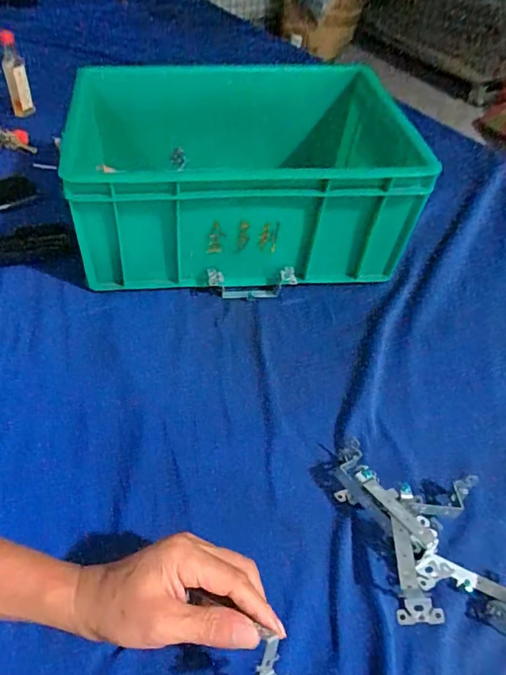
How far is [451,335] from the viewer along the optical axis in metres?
0.600

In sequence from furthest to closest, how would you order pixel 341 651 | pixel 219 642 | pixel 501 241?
pixel 501 241, pixel 341 651, pixel 219 642

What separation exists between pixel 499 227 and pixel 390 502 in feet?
1.770

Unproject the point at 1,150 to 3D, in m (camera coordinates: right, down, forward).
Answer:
(-0.424, -0.301, 0.809)

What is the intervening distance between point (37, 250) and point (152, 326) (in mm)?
206

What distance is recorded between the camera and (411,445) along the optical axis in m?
0.459

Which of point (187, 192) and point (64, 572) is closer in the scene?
point (64, 572)

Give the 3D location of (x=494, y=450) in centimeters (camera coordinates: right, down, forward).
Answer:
(22.9, 11.5, 47.1)

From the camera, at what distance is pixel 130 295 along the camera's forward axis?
1.923ft

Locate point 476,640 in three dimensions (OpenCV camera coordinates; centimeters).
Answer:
(16.8, 23.2, 34.1)

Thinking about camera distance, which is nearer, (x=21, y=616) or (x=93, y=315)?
(x=21, y=616)

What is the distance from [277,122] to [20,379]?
0.545m

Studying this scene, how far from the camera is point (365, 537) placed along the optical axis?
0.388 meters

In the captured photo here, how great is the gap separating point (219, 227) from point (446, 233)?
14.22 inches

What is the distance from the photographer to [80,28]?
4.669 feet

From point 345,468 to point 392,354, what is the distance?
0.178m

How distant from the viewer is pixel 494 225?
0.779m

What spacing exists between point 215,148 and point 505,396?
22.22 inches

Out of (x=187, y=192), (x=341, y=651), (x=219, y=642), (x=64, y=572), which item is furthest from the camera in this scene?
(x=187, y=192)

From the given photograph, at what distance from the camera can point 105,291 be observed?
1.911ft

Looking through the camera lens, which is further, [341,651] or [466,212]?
[466,212]

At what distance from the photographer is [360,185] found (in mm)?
556

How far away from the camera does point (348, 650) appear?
0.325 m
